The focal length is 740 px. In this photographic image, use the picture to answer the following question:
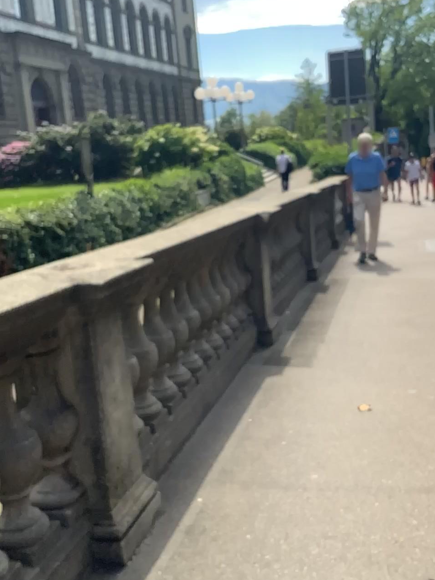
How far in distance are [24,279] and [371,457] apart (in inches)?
79.2

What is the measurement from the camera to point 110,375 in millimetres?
2686

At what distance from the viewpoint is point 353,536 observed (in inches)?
111

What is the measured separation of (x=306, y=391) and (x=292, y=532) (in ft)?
5.58

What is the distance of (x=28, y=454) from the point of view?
235 centimetres

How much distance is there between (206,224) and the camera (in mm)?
4097

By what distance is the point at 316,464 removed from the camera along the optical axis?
3470mm

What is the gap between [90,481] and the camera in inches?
107

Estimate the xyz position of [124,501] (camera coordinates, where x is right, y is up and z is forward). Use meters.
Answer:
(-0.35, -0.80, 2.84)

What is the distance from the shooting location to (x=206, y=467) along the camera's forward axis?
3440 mm

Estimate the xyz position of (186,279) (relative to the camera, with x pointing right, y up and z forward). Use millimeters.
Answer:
(-174, 61, 4120)

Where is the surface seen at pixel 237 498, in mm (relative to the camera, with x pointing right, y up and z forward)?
(86, -880, 3143)

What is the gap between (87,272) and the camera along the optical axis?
2.52 metres

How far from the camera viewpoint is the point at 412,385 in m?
4.54
